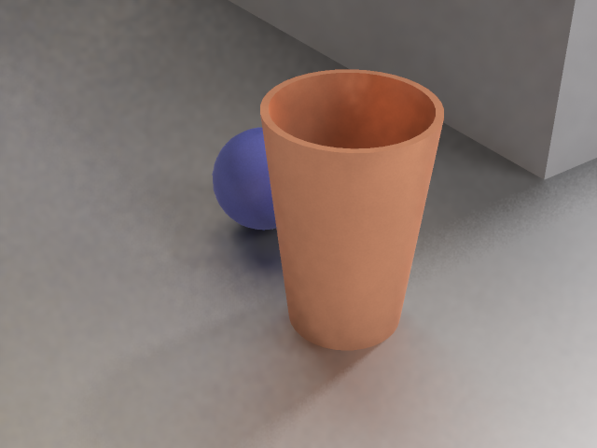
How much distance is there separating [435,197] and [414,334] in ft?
0.348

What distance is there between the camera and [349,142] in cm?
37.1

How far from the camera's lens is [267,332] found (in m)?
0.375

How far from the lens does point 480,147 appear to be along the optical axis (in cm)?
50.3

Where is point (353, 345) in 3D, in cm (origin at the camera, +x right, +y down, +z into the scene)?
(2.2, 4.8, 36.5)

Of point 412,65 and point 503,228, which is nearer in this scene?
point 503,228

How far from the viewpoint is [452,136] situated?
51.3 cm

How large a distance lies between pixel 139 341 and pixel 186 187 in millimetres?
118

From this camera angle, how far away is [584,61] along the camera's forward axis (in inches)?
17.62

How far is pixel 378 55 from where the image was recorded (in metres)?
0.558

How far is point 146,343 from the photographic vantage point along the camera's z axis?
0.370 metres

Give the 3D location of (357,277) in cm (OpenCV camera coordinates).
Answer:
(2.2, 2.0, 34.1)

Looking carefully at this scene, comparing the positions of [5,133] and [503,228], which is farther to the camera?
[5,133]

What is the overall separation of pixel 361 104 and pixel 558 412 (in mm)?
138

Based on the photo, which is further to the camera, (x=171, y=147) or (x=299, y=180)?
(x=171, y=147)

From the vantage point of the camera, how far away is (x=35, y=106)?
543 millimetres

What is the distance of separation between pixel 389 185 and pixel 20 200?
22.0 cm
